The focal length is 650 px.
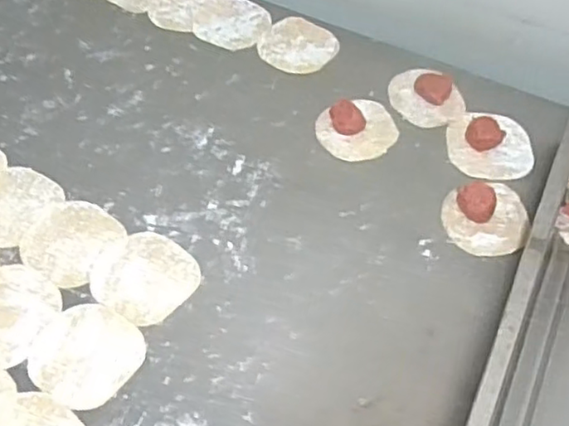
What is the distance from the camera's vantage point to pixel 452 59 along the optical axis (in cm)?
72.0

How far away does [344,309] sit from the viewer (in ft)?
1.81

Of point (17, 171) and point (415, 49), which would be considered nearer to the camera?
point (17, 171)

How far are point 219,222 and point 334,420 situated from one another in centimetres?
19.7

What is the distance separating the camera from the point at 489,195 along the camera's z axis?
1.962 ft

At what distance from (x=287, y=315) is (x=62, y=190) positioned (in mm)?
240

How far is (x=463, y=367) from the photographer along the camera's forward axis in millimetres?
525

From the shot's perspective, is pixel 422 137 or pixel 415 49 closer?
pixel 422 137

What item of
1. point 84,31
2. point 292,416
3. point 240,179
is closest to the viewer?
point 292,416

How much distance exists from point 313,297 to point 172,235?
0.14m

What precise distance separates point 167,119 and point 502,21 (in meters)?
0.36

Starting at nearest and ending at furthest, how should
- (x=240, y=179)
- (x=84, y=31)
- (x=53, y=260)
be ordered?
(x=53, y=260), (x=240, y=179), (x=84, y=31)

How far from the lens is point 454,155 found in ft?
2.10

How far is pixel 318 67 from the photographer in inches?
27.68

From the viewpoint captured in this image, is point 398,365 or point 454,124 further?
point 454,124

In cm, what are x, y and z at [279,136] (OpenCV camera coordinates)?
(-0.5, -7.6, 64.5)

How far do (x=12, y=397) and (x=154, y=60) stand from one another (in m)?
0.37

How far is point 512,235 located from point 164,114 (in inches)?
13.83

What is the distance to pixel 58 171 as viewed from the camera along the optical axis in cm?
61.1

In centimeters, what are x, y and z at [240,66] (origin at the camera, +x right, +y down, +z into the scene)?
(-4.7, -15.8, 69.6)

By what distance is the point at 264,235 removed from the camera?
584 mm

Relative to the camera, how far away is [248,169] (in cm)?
62.2

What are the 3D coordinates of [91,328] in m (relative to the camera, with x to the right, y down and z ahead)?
(-0.158, 0.095, 0.529)
